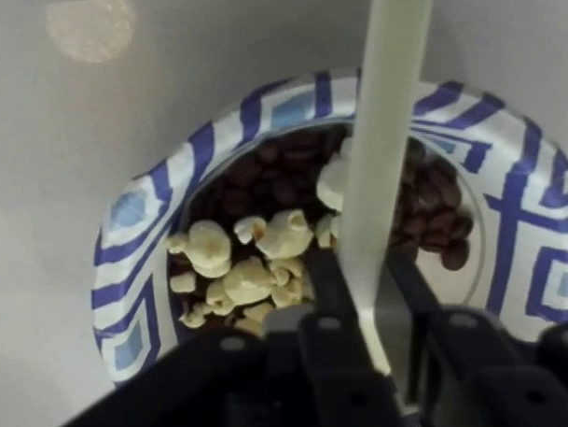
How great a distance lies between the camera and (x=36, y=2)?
7.39 inches

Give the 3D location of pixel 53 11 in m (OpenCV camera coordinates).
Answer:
(-0.065, -0.057, 0.189)

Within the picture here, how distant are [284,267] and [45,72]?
9.2 cm

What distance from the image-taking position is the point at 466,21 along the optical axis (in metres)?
0.20

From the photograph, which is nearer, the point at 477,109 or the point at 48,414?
the point at 477,109

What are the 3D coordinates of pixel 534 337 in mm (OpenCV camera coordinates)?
(76, 38, 216)

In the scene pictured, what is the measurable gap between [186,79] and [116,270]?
60mm

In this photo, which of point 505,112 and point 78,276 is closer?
point 505,112

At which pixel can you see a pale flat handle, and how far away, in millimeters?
(385, 115), 142 millimeters

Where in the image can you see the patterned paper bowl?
(130,264)

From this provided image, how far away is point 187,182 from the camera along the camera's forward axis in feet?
0.59

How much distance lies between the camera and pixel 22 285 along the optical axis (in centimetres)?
23.2

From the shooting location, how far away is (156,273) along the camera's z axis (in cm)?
20.4

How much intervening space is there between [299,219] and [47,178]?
8.2 centimetres

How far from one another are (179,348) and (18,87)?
0.385 feet

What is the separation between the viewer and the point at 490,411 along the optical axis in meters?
0.10

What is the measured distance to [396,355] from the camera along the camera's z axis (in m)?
0.15

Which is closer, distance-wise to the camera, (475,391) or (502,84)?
(475,391)

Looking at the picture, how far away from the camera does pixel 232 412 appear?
0.12 metres
